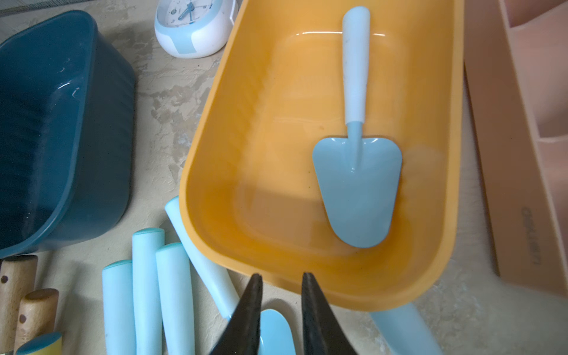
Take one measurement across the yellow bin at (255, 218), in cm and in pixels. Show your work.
Actual span ≈ 16.7 cm
Edge pixels: (190, 148), (459, 157)
Apparent span = √((459 − 190)² + (157 − 148)²) = 269 px
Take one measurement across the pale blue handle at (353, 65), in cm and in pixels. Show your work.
Actual span ≈ 2.3 cm
Edge pixels: (343, 65), (368, 65)
Apparent span = 368 − 343 = 25 px
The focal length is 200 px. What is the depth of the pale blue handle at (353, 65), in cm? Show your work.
Distance from the camera = focal length × actual span ÷ apparent span = 200 × 2.3 ÷ 25 = 18.4 cm
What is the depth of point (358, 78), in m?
0.181
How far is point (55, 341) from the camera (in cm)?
17.2
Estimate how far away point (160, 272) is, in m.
0.171
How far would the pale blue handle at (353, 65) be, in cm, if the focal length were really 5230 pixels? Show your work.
Distance from the camera = focal length × actual span ÷ apparent span = 5230 × 2.3 ÷ 25 = 481.2 cm
